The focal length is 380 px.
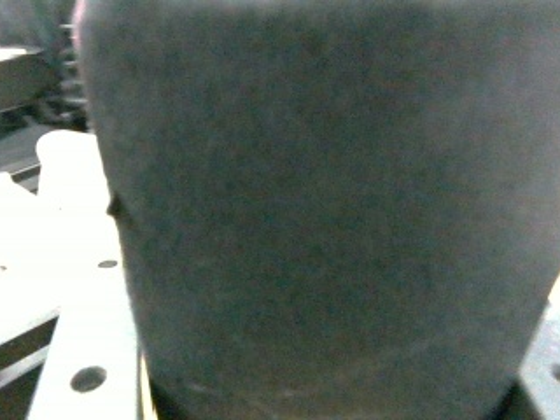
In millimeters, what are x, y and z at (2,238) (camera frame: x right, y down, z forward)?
(-257, 27, 332)

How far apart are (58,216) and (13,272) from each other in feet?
0.221

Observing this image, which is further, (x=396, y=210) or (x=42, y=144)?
(x=42, y=144)

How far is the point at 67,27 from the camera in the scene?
5.327ft

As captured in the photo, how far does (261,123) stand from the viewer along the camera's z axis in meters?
0.043

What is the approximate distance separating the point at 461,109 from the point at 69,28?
6.636 ft

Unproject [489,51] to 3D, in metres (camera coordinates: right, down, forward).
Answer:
(0.022, -0.016, 0.041)

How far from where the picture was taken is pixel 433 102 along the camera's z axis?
4.2 centimetres

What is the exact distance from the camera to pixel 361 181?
0.046 meters

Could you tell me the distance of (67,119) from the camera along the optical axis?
1548 millimetres

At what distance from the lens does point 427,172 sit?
0.045 meters

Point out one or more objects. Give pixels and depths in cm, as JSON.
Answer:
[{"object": "dark cover", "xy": [336, 210], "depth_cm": 4.7}]

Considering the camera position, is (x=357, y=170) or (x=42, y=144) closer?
(x=357, y=170)

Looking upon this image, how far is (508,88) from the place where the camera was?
0.043m

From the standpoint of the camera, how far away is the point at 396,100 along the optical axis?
42 millimetres

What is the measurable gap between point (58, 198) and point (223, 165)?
0.390 metres

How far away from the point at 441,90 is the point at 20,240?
16.02 inches

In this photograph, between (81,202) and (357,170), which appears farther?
(81,202)
